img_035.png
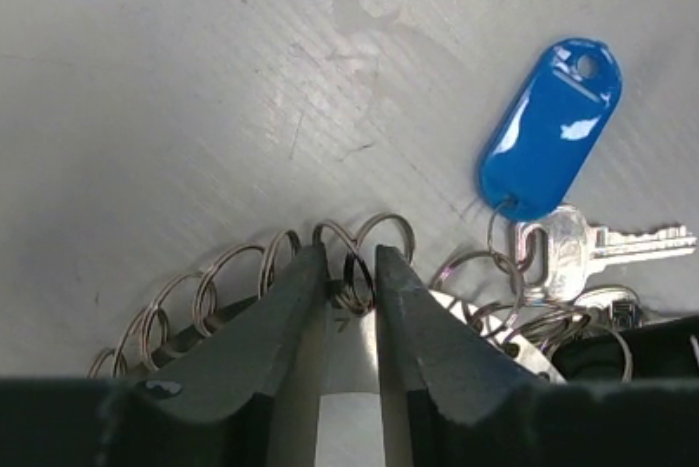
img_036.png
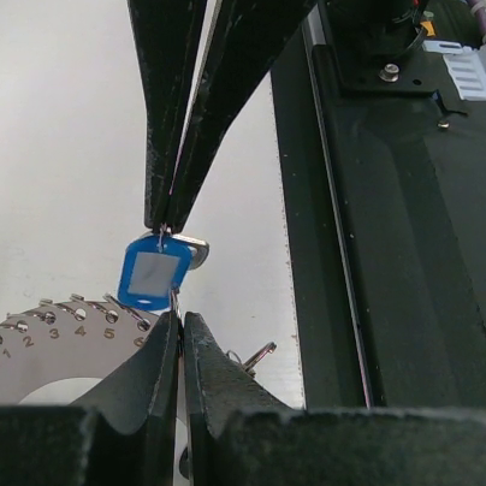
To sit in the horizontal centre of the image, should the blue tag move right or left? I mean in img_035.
left
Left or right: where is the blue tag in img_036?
left
